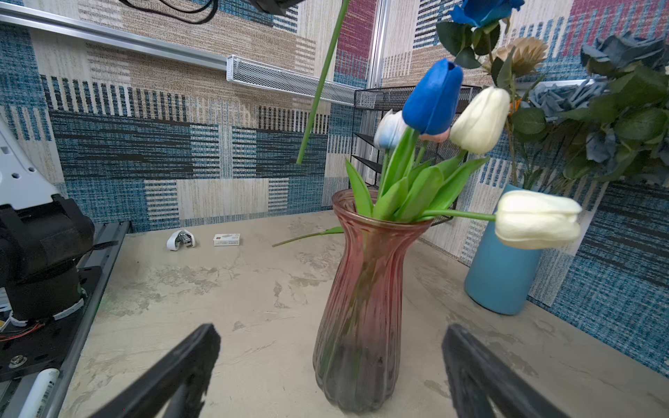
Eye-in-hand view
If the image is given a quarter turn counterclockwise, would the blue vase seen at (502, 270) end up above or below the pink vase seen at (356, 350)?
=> above
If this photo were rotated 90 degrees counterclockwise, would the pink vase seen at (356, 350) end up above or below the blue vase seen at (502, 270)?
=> below
